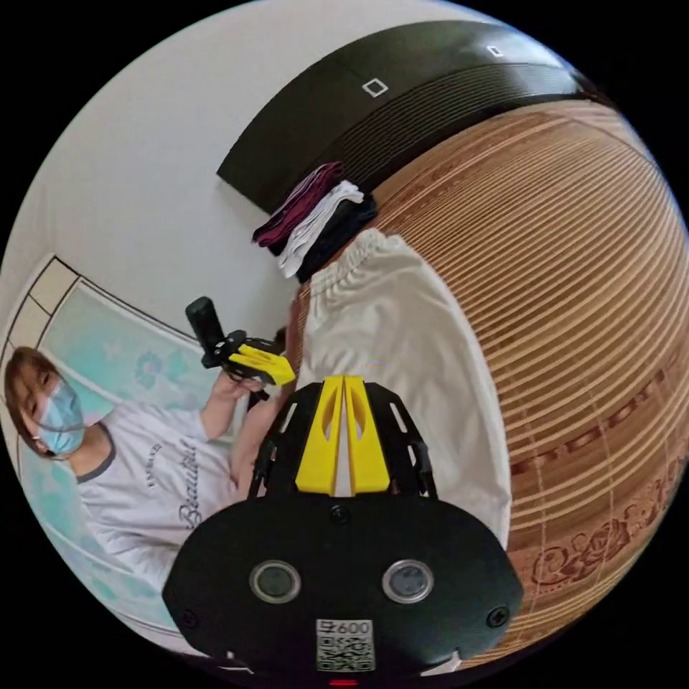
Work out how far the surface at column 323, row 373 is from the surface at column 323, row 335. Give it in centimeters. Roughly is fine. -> Approximately 6 centimetres.
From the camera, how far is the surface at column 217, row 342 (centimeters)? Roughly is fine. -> Approximately 28 centimetres.
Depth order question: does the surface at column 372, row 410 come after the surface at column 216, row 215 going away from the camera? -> Nope.
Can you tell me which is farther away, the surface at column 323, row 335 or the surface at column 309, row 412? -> The surface at column 323, row 335.
